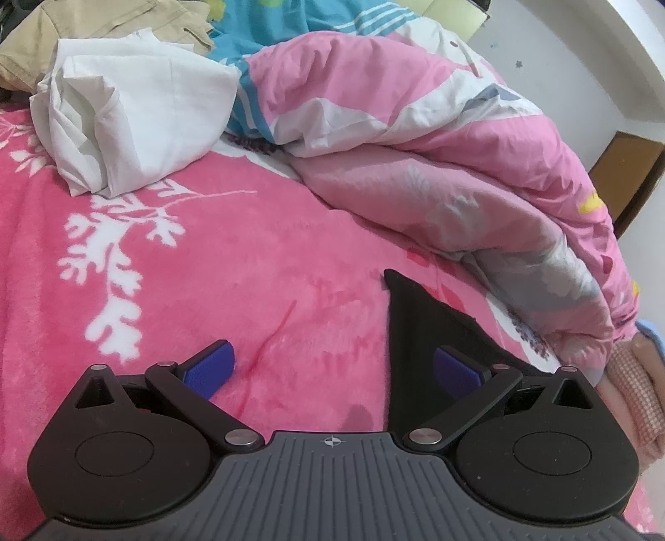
Operator: camera to the pink blanket @ x=207, y=271 distance pls
Robot: 177 mm
Operator: How far away from the viewer does the point at x=561, y=260 sit?
Robot: 409 mm
Operator: Work out how far the bulky pink duvet @ x=437, y=145 is from the camera's viewpoint.
Robot: 344 mm
Operator: Please report the distance between the lens and the point at x=323, y=11.
Robot: 426 mm
Operator: What's the camera's distance to the crumpled white cloth @ x=137, y=121?
Robot: 176 mm
